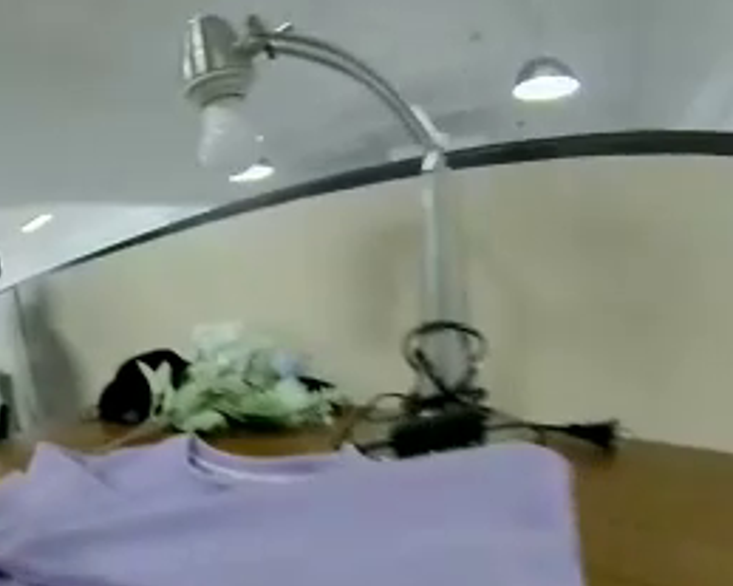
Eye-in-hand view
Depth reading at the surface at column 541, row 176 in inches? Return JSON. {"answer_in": 16.6}
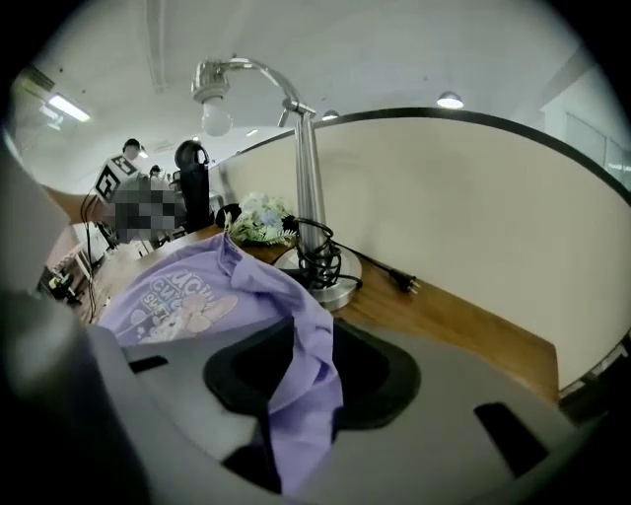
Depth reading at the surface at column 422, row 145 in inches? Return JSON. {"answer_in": 5.9}
